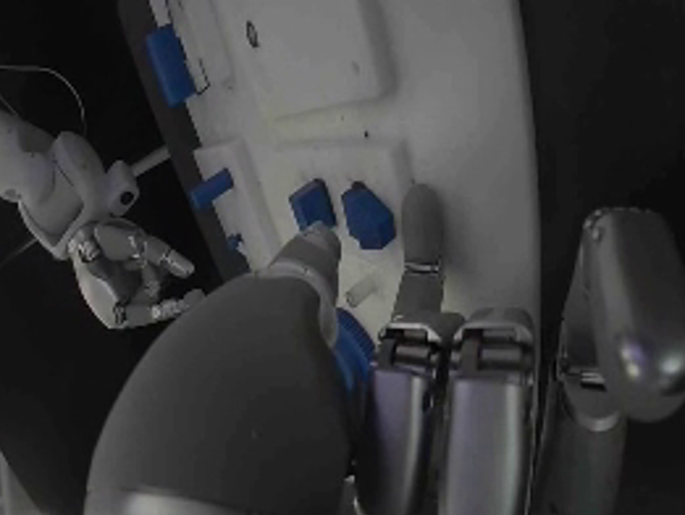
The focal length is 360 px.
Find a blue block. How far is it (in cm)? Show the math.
Pixel: (166, 53)
Endpoints: (158, 31), (183, 103)
Span in the image = √((183 − 158)² + (103 − 31)²) = 76 px
Actual span ≈ 6.0 cm
Distance from the camera = focal length × actual span / span in the image = 360 × 6.0 / 76 = 28.4 cm
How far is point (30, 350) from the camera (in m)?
1.09
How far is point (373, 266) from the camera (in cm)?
20.0
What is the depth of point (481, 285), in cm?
13.6
